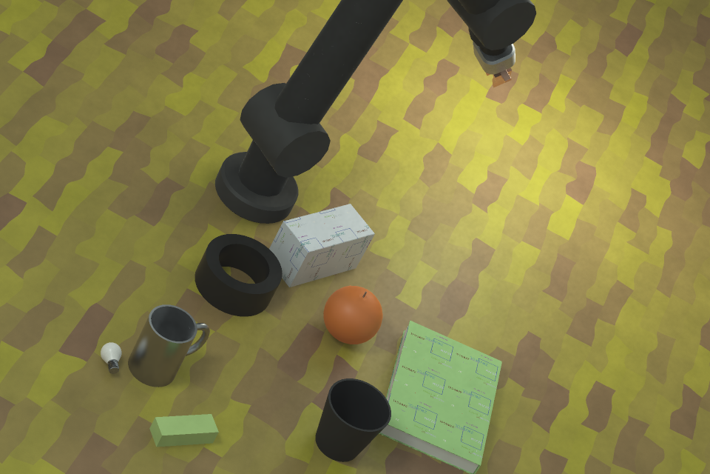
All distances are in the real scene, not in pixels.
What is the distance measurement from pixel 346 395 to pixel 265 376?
0.123m

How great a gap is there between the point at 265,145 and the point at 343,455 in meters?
0.485

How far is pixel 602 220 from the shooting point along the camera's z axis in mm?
3302

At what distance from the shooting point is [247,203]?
2.940 m

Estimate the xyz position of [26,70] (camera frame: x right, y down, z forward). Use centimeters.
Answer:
(-49.4, -25.0, 300.7)

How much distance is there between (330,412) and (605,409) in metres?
0.525

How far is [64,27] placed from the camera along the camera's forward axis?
3114 millimetres

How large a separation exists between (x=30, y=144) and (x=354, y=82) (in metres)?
0.634

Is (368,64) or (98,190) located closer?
(98,190)

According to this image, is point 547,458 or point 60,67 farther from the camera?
point 60,67

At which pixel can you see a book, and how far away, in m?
(441, 398), 2.822 m

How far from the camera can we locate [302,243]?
112.42 inches

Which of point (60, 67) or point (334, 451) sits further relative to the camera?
point (60, 67)

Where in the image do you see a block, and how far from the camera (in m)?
(183,430), 2.592 m

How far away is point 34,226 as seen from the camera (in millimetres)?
2783

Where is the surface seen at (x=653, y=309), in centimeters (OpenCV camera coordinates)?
(47.6, 11.5, 318.9)

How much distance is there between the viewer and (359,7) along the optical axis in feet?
9.070

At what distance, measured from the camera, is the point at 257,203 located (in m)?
2.943

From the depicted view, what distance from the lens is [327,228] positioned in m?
2.899
